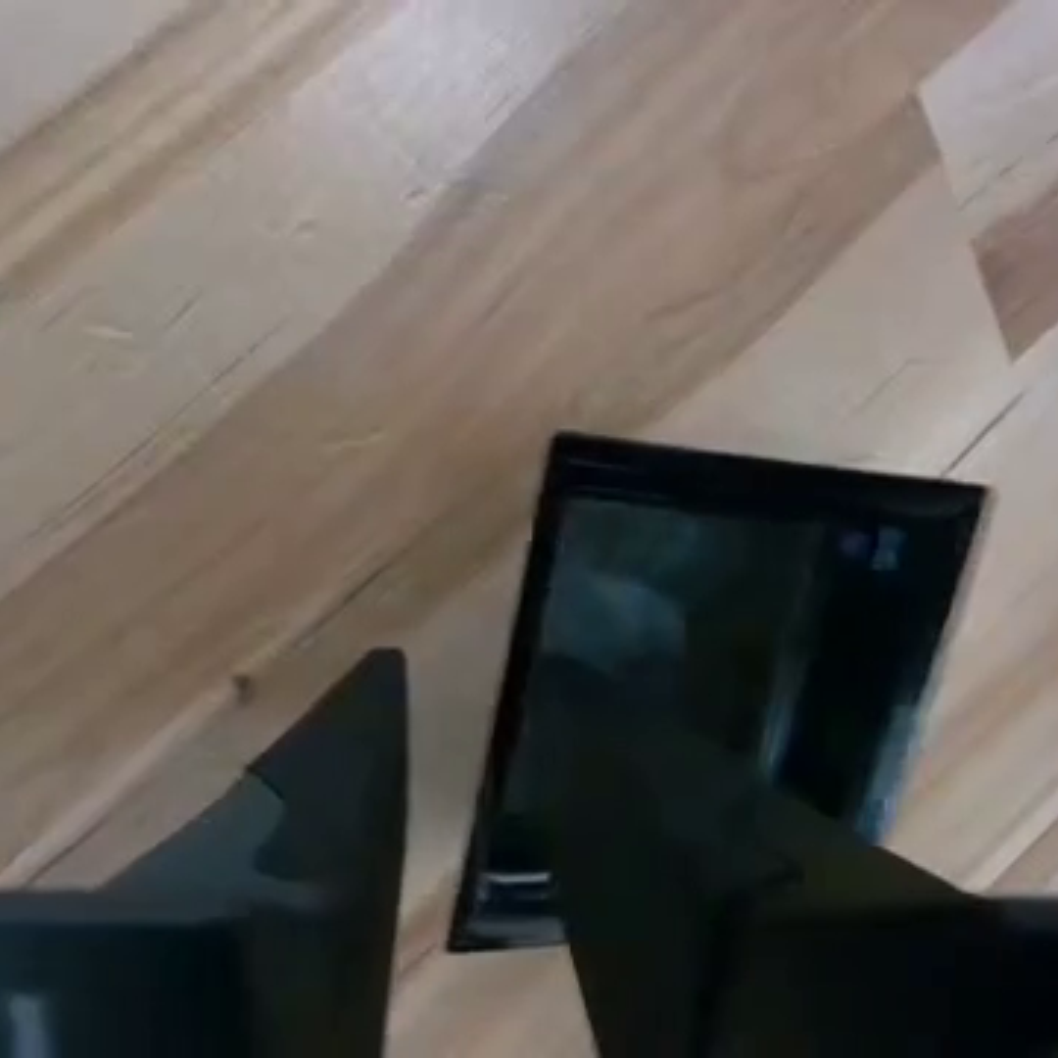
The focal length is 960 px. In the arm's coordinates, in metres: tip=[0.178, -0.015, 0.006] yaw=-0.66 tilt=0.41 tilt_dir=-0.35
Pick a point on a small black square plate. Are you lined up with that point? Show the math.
Small black square plate: pixel (721, 674)
Where the gripper would land: (468, 689)
Gap right in the image ≈ 0.030 m
Gap up in the image ≈ 0.000 m
Image right, in the arm's axes = (cos(yaw), sin(yaw)) = (cos(-0.66), sin(-0.66)) = (0.790, -0.613)
Image up, in the arm's axes = (-sin(yaw), cos(yaw)) = (0.613, 0.790)
Move = gap right × image right + gap up × image up = 0.030 × (0.790, -0.613) + 0.000 × (0.613, 0.790) = (0.024, -0.018) m
Target = tip + move = (0.178, -0.015) + (0.024, -0.018) = (0.202, -0.033) m
Distance to move = √(0.024² + (-0.018)²) = 0.030 m
Lined up (within 0.02 m)? 0.030 ≥ 0.02, so no
